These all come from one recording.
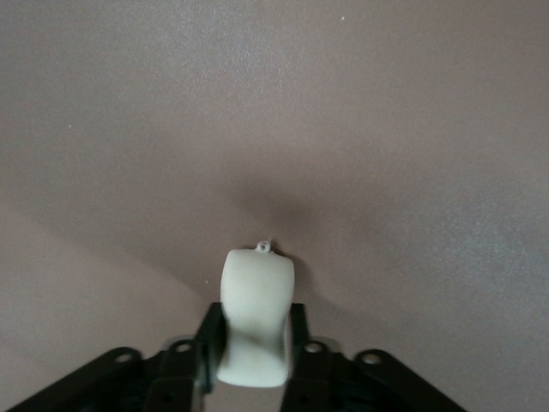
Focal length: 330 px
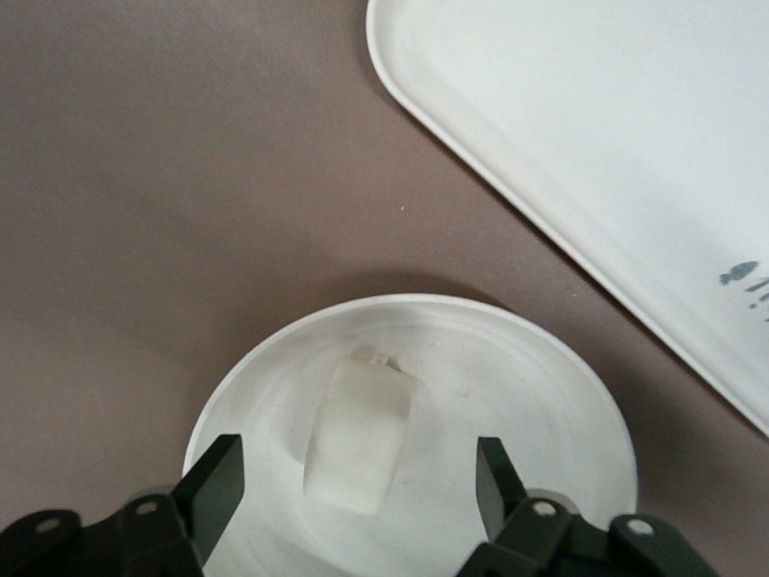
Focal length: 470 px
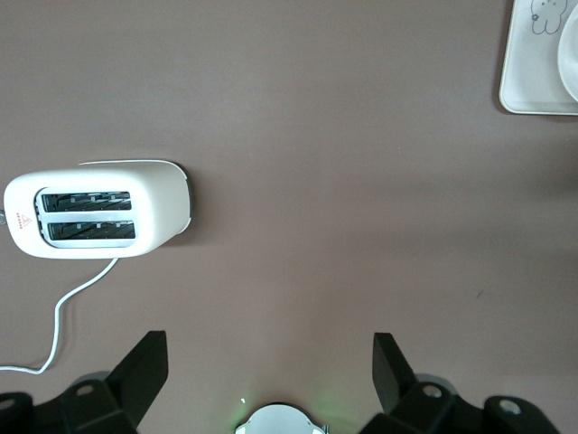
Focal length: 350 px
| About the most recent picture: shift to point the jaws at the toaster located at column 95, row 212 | 27.5 cm left; 4.4 cm up. |
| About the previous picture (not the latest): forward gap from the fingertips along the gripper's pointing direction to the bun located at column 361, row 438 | 0.7 cm. |
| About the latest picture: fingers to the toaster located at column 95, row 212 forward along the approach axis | 34.5 cm. |
